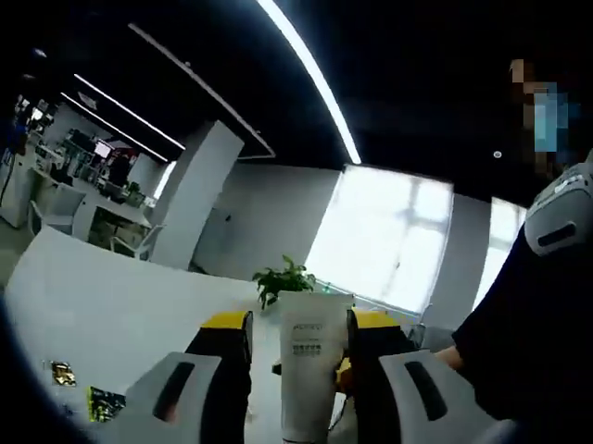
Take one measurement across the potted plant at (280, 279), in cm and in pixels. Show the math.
Real size ≈ 32.6 cm
Opposite edges: (257, 288), (306, 270)
Size in pixels = √((306 - 257)² + (288 - 270)²) = 52 px
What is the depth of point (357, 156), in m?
2.484
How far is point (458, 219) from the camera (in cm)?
200.8
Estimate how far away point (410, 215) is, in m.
2.369
